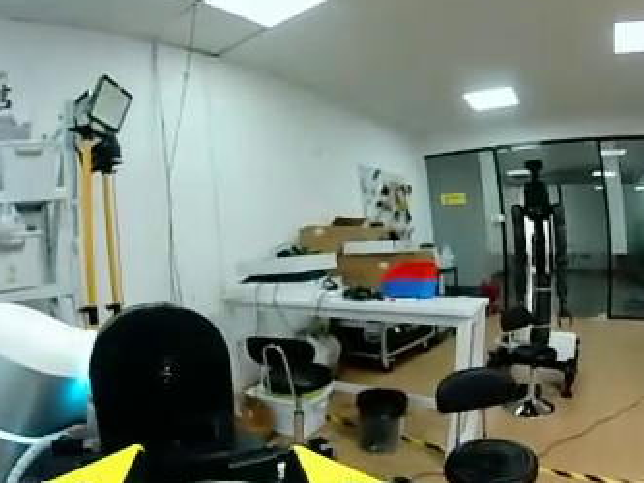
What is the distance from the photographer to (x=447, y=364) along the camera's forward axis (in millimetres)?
3054

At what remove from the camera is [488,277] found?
5.008 meters

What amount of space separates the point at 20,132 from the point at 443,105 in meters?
3.976

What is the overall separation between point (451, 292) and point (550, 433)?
2.443 meters

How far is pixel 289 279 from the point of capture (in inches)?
87.98

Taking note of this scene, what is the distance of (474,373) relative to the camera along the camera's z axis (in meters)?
1.247

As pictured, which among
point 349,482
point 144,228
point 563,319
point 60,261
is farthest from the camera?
point 563,319

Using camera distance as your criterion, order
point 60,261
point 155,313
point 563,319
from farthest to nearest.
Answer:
point 563,319, point 60,261, point 155,313

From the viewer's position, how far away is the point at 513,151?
481.8 cm

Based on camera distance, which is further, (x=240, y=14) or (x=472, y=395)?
(x=240, y=14)

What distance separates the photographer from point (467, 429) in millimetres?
1793

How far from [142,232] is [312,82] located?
7.140 ft

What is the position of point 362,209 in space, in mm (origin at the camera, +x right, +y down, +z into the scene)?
(408, -320, 4052)

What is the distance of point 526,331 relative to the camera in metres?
2.648

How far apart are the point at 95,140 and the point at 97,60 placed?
2.753 ft

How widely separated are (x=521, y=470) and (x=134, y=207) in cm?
224.5

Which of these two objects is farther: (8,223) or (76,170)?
(76,170)

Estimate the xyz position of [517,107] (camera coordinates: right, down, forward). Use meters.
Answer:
(2.305, -1.590, 4.150)

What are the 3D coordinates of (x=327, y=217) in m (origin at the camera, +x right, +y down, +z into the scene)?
(0.054, -0.213, 3.608)

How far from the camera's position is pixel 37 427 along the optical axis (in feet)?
0.704

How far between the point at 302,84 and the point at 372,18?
1141mm

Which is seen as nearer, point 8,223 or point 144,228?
point 8,223

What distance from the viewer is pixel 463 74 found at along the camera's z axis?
3455 mm
